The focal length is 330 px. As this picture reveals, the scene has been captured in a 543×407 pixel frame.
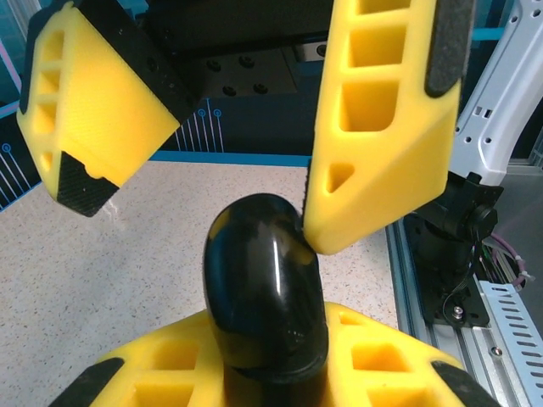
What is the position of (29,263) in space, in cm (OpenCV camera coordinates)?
(-37.2, 9.3, 50.2)

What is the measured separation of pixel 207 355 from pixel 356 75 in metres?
0.061

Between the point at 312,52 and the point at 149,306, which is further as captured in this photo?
the point at 149,306

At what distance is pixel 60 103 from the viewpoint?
0.325 feet

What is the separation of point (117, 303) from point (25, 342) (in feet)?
0.347

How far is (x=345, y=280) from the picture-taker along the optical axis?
1.446ft

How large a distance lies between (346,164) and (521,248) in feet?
1.784

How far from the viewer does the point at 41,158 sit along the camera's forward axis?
0.331 feet

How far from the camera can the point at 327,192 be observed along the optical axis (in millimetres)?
63

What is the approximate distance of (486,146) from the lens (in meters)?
0.329

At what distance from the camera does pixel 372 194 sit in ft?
0.207

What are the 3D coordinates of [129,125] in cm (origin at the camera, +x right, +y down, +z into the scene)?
(-5.2, -2.8, 12.0)

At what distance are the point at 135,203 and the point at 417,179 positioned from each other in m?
0.621

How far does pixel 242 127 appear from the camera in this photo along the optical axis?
0.743 meters

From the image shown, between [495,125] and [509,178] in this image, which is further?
[509,178]

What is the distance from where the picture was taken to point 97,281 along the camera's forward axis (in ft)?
1.519

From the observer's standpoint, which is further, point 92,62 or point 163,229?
point 163,229

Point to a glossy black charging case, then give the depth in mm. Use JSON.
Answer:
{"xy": [263, 288], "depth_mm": 54}
